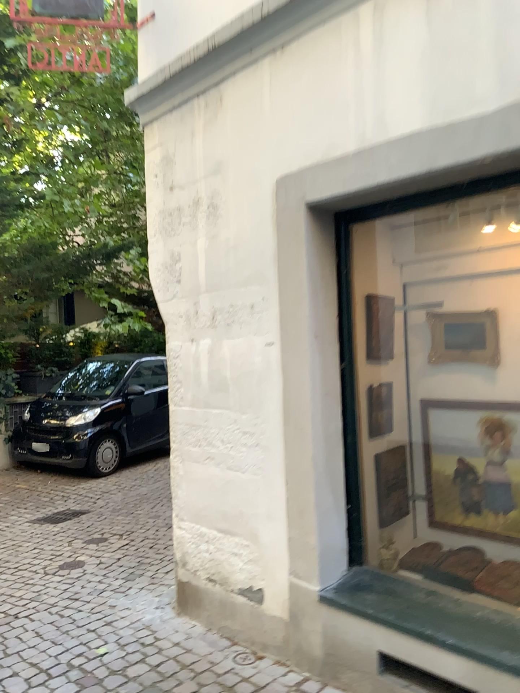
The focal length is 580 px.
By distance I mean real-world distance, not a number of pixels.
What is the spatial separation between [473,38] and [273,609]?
2.39m

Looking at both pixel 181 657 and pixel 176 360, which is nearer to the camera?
pixel 181 657

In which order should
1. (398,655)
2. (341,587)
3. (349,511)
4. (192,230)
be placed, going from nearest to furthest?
(398,655) < (341,587) < (349,511) < (192,230)

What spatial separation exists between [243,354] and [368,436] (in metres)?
0.70

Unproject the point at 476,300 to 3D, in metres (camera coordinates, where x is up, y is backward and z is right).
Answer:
(0.18, -2.78, 1.05)

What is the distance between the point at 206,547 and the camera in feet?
9.90

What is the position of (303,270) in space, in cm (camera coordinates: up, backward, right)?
(29, -244, 19)

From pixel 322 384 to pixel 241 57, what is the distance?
1585 millimetres

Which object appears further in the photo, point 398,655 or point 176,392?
point 176,392

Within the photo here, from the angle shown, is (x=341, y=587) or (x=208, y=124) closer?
(x=341, y=587)

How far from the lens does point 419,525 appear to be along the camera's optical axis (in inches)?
116

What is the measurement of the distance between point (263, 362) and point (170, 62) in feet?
5.42

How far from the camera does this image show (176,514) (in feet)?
10.5

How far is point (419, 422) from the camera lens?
283 cm

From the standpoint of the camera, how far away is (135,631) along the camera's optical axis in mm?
2992

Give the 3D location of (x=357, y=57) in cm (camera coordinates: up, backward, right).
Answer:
(109, -224, 38)

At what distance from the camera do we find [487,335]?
8.78 ft

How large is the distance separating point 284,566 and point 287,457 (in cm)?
48

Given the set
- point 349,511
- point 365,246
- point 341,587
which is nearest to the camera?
point 341,587

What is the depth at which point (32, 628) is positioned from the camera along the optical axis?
3.11m

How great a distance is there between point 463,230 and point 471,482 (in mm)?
1164

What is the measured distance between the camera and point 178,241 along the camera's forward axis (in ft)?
10.3

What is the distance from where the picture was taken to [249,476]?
273 cm
